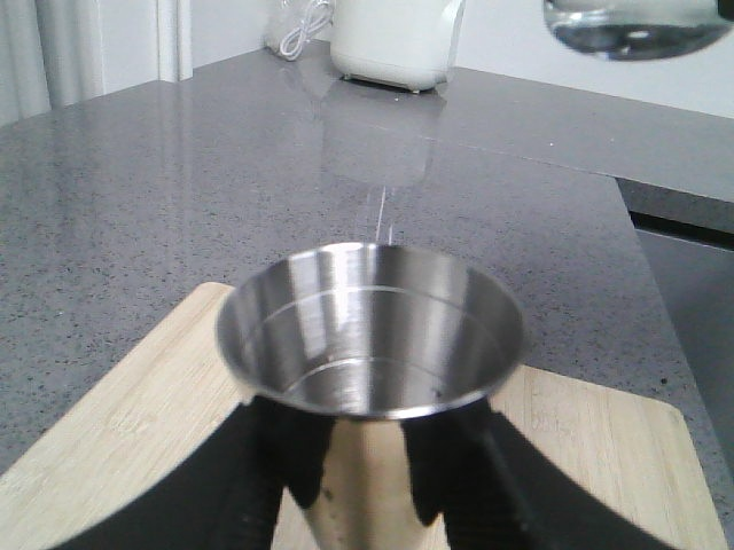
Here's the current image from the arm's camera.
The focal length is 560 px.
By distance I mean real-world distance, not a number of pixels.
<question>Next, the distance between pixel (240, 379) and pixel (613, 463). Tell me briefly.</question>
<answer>Close to 23.6 centimeters.</answer>
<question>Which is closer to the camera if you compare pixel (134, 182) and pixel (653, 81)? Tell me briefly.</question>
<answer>Looks like pixel (134, 182).</answer>
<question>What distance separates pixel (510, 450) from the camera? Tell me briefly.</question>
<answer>I'd say 8.4 centimeters.</answer>
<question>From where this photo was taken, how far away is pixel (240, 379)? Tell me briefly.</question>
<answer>I'd say 8.1 centimeters.</answer>
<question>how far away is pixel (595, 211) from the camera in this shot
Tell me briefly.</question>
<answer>About 59.8 centimeters.</answer>
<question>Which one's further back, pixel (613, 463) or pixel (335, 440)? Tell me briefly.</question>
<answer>The farther one is pixel (613, 463).</answer>
